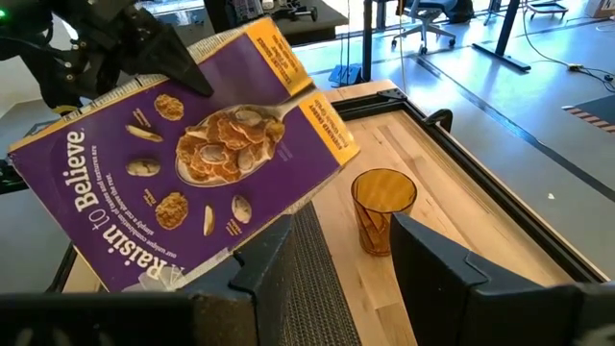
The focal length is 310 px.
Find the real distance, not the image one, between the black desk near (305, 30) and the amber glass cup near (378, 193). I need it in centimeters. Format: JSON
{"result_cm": 72.0}
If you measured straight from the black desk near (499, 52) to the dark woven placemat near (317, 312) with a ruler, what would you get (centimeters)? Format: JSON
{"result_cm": 383.8}
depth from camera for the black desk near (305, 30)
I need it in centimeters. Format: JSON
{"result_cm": 99.3}
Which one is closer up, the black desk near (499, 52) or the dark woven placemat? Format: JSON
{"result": "dark woven placemat"}
